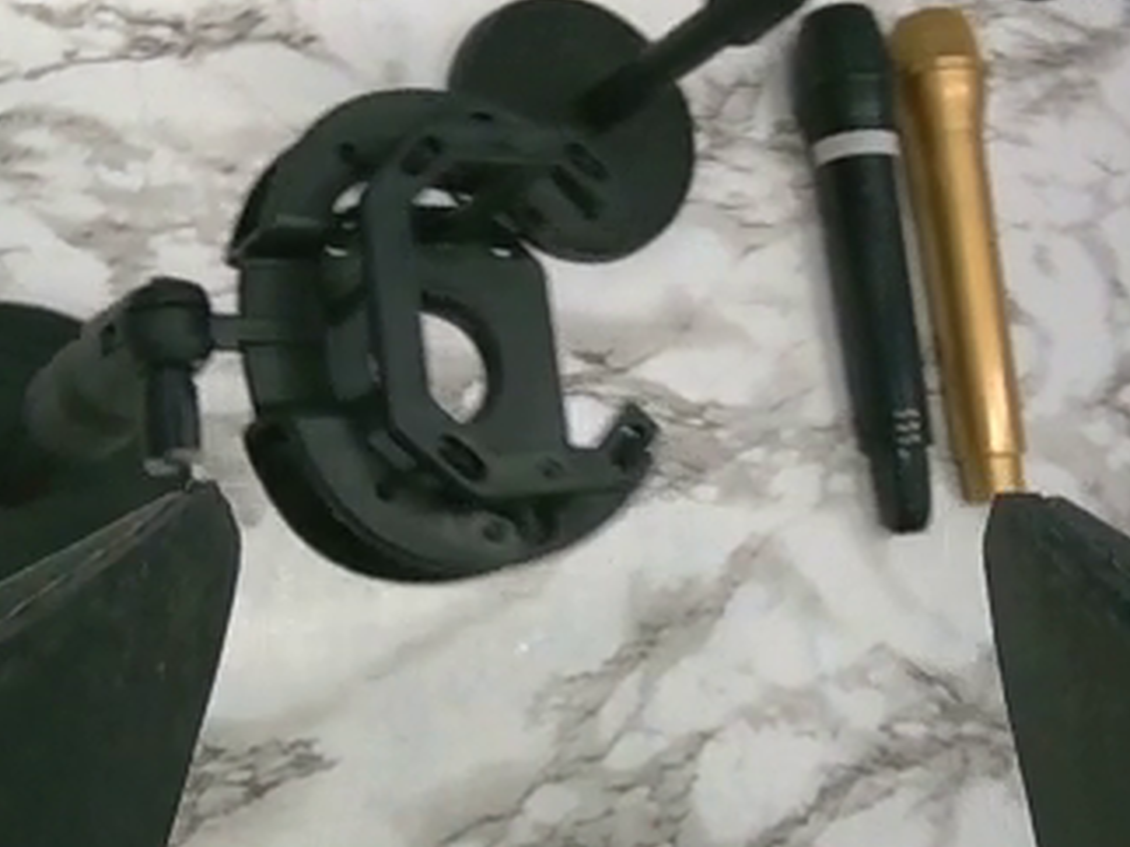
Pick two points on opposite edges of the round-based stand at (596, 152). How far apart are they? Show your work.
Physical span ≈ 10.6 cm
Endpoints: (520, 2), (643, 242)
Span in pixels = √((643 − 520)² + (242 − 2)²) = 270 px
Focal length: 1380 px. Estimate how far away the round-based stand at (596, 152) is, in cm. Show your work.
Distance = focal length × physical span / span in pixels = 1380 × 10.6 / 270 = 54.2 cm
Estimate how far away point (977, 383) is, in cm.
62.5
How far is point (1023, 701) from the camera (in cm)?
13.7
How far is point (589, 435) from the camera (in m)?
0.53
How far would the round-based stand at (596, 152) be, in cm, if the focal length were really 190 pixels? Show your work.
Distance = focal length × physical span / span in pixels = 190 × 10.6 / 270 = 7.5 cm
